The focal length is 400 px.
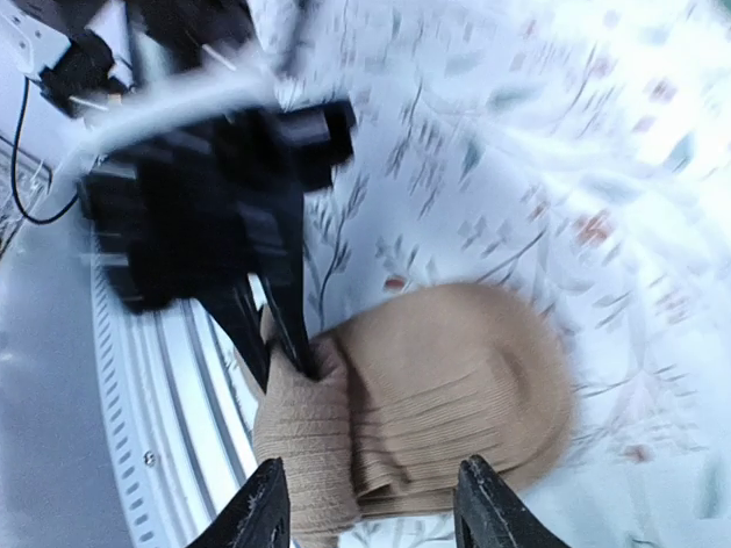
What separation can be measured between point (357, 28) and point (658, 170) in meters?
0.251

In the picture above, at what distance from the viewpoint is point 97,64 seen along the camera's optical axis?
0.310m

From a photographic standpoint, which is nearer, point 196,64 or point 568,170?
point 196,64

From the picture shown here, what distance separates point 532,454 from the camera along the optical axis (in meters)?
0.115

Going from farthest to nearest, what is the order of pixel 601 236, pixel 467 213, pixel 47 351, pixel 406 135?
1. pixel 47 351
2. pixel 406 135
3. pixel 467 213
4. pixel 601 236

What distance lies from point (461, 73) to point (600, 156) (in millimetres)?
100

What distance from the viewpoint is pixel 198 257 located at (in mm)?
118

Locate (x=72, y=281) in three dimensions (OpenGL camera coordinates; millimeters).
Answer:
(-310, -8, -341)

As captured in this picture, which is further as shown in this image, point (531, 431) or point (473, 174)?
point (473, 174)

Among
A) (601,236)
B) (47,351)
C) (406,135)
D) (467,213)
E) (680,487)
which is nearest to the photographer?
(680,487)

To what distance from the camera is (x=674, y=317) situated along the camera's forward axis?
119 millimetres

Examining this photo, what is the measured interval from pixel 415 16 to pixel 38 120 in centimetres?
65.4

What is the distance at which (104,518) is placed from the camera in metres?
0.202

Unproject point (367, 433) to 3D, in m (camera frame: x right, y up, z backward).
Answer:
(0.001, -0.061, -0.143)

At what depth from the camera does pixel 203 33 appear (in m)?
0.116

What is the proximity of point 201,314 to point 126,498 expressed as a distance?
14.0cm

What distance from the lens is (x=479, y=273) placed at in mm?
163

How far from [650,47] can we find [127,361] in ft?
1.305

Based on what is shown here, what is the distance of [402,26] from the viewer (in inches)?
10.13

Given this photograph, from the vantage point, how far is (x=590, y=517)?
0.352ft

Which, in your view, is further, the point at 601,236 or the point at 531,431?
the point at 601,236

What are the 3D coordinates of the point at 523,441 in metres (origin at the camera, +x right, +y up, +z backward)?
(0.053, -0.056, -0.117)

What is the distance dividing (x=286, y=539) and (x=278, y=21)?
43.9cm
